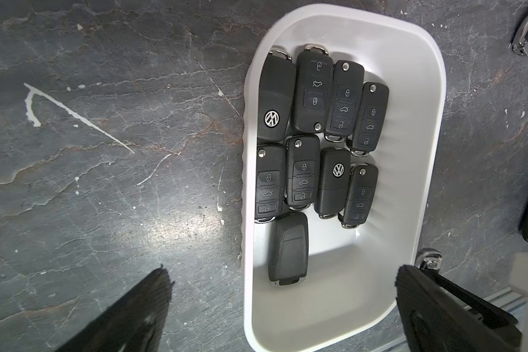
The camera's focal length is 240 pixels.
Does the end effector have to travel left to line up with the car key at pixel (x=334, y=173)?
(A) Yes
(B) No
B

What forward advance puts the fingertips level with the car key at pixel (x=334, y=173)?
(A) 0.13 m
(B) 0.08 m
A

